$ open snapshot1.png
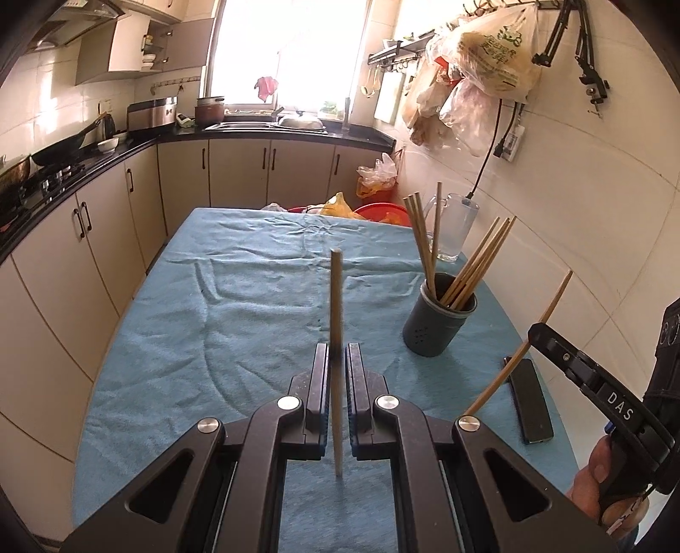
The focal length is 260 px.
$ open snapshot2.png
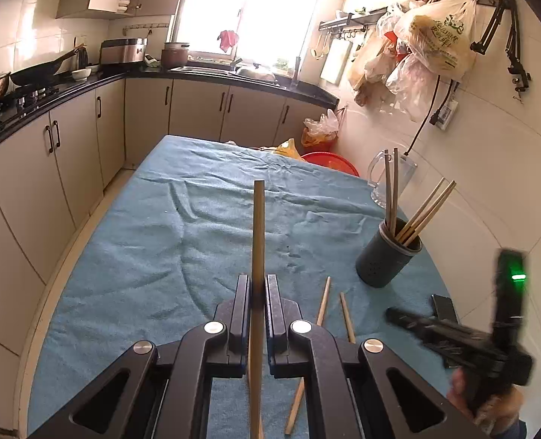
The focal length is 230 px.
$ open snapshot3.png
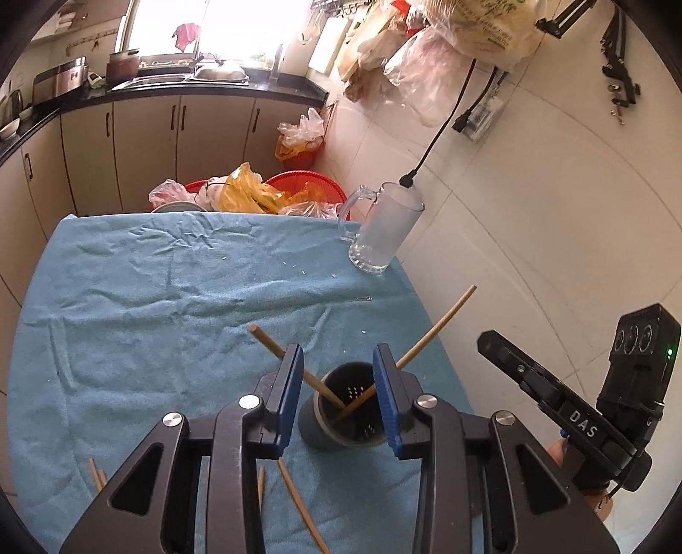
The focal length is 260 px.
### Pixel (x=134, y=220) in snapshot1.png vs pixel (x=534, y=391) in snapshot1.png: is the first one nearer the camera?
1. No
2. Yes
1

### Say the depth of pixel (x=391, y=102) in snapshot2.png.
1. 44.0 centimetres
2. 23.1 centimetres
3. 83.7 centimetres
3

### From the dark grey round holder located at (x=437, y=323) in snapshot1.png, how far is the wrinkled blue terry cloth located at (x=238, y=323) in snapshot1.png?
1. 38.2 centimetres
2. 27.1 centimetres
2

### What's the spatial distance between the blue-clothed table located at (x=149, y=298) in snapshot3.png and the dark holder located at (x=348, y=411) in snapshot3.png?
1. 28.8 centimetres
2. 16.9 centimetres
1

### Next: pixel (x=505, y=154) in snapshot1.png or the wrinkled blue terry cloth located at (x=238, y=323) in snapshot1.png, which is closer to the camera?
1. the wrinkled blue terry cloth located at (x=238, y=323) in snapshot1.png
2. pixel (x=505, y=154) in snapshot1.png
1

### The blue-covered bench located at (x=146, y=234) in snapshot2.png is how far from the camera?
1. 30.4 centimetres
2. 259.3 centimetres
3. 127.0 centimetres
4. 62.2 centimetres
1

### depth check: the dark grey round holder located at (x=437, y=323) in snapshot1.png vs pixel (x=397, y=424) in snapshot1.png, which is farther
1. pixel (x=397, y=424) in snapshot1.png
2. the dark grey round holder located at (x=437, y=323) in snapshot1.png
2

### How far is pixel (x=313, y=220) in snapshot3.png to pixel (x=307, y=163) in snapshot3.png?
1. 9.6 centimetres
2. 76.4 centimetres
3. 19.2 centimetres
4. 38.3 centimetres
2

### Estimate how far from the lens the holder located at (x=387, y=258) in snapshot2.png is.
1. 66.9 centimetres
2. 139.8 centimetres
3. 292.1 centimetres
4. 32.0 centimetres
4

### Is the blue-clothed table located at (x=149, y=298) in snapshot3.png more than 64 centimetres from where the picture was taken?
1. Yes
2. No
2

